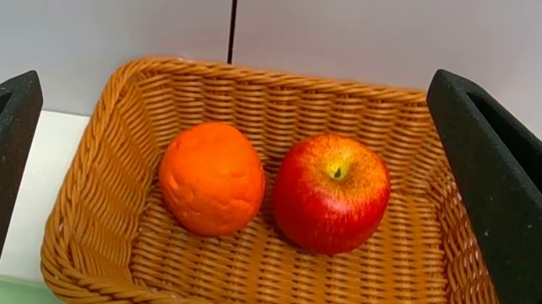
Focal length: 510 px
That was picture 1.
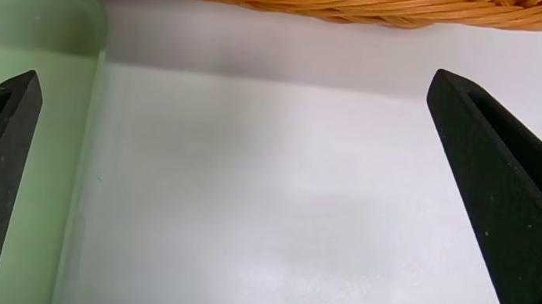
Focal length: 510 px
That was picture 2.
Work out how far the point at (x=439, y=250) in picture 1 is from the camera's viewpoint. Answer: 15.6 in
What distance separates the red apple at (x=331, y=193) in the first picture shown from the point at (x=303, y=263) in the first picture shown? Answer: 2.8 in
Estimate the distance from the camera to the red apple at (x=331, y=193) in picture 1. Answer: 13.1 in
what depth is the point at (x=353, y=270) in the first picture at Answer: 15.0 in
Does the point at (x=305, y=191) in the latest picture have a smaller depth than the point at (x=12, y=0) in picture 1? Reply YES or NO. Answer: YES
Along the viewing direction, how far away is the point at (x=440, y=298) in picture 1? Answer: 14.8 in
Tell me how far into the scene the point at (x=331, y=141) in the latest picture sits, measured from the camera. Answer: 11.3 in
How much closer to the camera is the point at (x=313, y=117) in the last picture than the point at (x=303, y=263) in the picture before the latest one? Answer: 3.6 in
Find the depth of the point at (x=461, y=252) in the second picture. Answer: 11.2 in
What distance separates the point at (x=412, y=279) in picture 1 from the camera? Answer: 15.0 in
